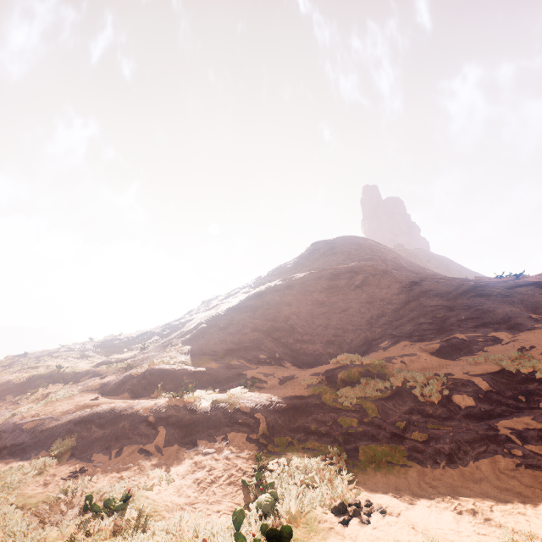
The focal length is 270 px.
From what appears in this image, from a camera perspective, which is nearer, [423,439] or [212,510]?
[212,510]

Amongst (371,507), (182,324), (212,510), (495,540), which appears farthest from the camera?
(182,324)

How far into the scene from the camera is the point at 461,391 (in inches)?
285

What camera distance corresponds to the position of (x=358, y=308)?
16.9 metres

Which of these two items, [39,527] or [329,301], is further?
[329,301]

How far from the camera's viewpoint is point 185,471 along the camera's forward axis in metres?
6.29

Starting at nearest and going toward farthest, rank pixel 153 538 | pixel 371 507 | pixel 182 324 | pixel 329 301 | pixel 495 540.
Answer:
pixel 495 540 < pixel 153 538 < pixel 371 507 < pixel 329 301 < pixel 182 324

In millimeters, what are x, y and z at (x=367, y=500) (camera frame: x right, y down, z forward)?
(1666, 3951, 4656)

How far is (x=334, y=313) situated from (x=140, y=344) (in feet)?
71.5

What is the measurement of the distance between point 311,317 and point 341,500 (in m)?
12.7

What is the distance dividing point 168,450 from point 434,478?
6242 mm

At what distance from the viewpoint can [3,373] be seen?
22828mm

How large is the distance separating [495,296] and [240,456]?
13.7 metres

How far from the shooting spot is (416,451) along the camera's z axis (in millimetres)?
6027

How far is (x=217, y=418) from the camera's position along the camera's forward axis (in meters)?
8.19

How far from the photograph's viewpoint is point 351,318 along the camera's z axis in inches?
651

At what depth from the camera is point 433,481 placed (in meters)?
5.13

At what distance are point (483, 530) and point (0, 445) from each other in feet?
45.4

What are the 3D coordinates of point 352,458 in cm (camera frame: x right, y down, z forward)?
(183, 421, 608)

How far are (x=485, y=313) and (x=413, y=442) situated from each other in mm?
8874

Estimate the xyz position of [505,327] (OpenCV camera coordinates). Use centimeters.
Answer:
(948, 228, 1097)

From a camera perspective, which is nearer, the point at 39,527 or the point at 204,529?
the point at 204,529

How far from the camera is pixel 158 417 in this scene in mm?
8617
